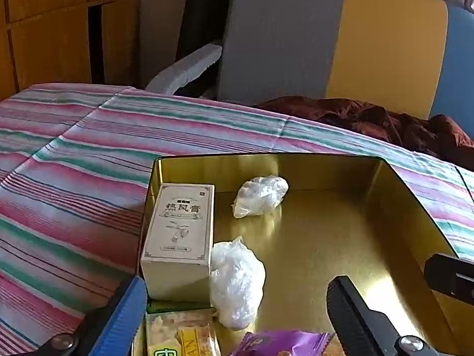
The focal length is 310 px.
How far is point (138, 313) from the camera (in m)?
0.105
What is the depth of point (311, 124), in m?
0.524
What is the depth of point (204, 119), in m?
0.505
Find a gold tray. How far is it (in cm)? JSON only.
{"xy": [347, 217], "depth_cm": 34.5}
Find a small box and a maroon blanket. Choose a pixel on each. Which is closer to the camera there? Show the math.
Small box: at (176, 251), depth ≈ 22.3 cm
Maroon blanket: at (437, 137), depth ≈ 73.8 cm
Depths: 22.3 < 73.8
Closer: small box
